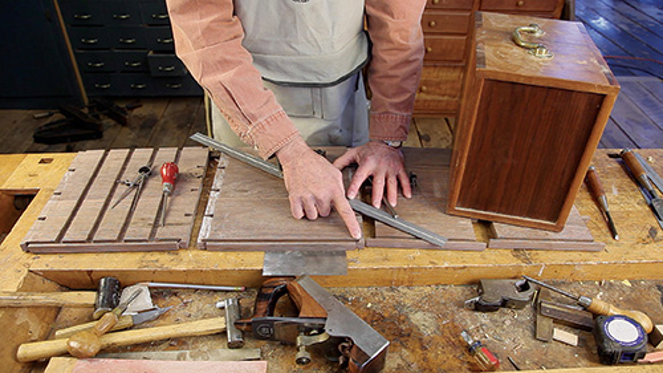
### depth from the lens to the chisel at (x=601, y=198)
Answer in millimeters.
1303 millimetres

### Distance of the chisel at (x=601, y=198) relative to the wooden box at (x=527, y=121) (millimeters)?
322 millimetres

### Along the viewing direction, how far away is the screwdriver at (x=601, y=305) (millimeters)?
1109 millimetres

